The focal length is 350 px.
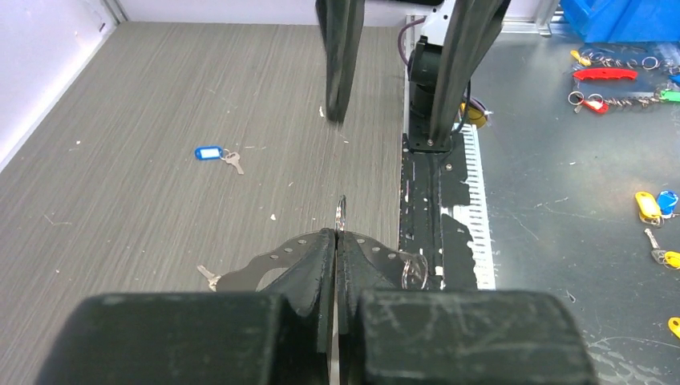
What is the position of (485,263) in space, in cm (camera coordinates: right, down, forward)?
(19.9, 9.4, 47.1)

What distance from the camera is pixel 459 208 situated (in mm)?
520

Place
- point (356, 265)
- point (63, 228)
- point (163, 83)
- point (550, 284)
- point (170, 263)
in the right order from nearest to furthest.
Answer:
point (356, 265), point (550, 284), point (170, 263), point (63, 228), point (163, 83)

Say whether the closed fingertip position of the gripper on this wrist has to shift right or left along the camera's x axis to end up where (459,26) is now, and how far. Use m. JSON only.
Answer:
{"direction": "right", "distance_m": 0.044}

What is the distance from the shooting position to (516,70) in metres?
0.681

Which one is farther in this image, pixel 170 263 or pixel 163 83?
pixel 163 83

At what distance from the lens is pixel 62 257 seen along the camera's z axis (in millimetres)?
513

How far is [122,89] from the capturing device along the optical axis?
0.717 m

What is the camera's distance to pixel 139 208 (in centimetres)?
55.3

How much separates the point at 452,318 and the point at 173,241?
553 millimetres

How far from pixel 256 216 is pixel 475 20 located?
46.2 centimetres

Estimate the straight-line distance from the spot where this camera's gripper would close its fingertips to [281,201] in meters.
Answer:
0.406

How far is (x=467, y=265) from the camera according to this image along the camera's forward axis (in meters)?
0.471

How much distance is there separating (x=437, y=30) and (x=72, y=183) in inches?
25.22

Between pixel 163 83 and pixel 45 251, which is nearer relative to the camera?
pixel 45 251

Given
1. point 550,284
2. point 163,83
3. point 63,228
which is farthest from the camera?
point 163,83

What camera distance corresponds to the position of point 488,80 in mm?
670

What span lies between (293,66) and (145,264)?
472 mm

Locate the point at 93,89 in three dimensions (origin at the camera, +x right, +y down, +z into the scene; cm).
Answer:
(-51.9, -22.2, 72.2)

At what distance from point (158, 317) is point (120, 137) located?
2.407 feet

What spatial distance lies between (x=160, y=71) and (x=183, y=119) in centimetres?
17.4

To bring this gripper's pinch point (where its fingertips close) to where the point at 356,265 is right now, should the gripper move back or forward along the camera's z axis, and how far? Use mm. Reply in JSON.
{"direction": "back", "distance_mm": 48}

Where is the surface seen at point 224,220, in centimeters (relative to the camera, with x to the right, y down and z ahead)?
(-17.8, 4.0, 53.2)

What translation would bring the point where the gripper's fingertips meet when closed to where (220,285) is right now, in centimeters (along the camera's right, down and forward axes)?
(-16.2, 10.6, 32.6)

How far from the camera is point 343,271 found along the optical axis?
0.321 ft

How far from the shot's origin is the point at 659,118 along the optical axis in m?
0.594

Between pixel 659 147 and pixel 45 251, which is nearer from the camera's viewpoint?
pixel 45 251
